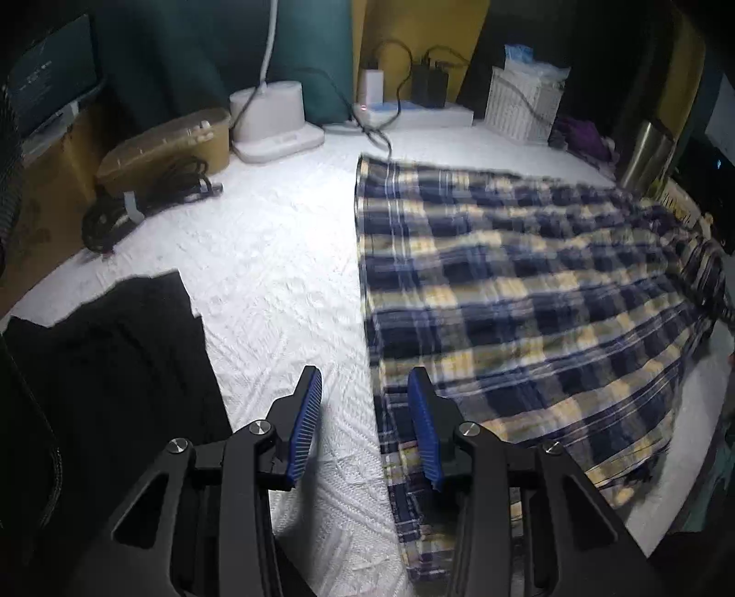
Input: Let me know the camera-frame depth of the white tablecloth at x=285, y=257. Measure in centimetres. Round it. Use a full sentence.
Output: Measured from the camera, the white tablecloth at x=285, y=257 is 18 cm away.
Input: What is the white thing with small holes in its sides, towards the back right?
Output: It is a small white basket with some things in it.
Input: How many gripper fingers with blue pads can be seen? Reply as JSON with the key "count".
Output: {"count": 2}
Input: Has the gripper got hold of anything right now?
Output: No, its jaws are open
